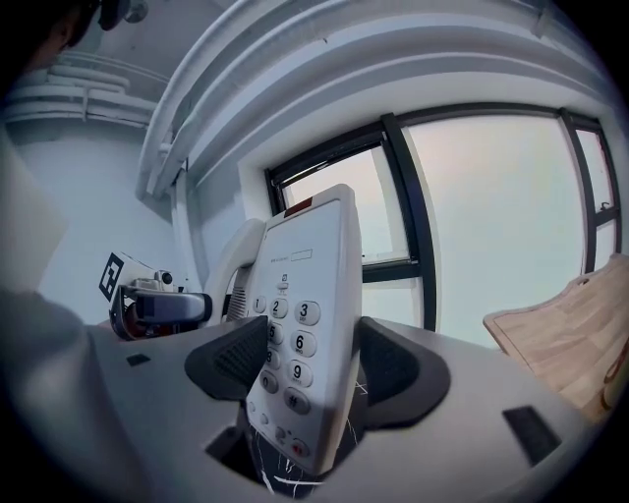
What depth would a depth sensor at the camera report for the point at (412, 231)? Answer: 72.4 cm
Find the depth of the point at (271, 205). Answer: 108.6 cm
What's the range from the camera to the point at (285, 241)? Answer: 11.7 cm
